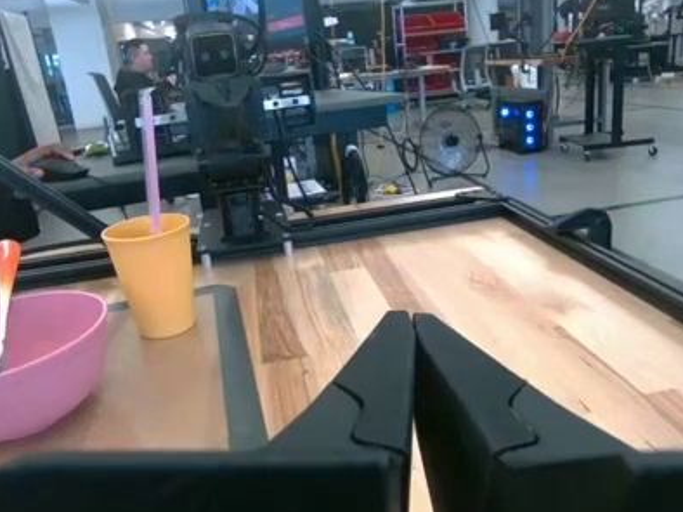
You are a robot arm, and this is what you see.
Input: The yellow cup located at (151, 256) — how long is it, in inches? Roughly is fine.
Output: 5
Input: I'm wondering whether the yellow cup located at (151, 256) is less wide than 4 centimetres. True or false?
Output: False
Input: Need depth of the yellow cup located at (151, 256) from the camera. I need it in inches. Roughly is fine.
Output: 20
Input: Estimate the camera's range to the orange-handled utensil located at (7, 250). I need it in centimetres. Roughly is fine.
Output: 49
